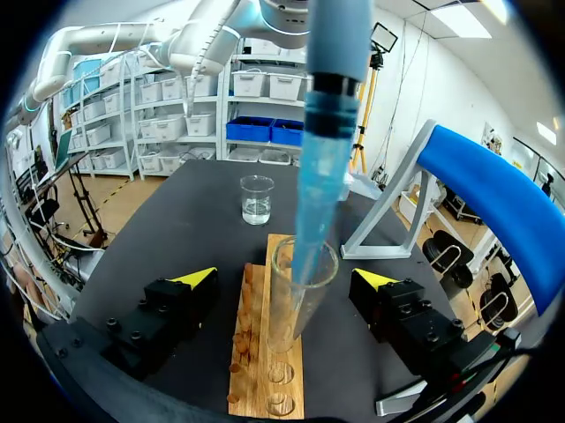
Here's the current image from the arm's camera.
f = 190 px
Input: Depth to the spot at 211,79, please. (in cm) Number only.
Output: 137.1
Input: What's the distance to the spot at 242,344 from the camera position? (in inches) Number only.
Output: 6.6
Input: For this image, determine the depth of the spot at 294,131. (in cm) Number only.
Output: 156.8
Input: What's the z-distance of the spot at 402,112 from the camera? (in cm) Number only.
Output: 191.7
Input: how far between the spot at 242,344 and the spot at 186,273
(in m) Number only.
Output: 0.147
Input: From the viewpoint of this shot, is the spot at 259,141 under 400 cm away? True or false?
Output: True
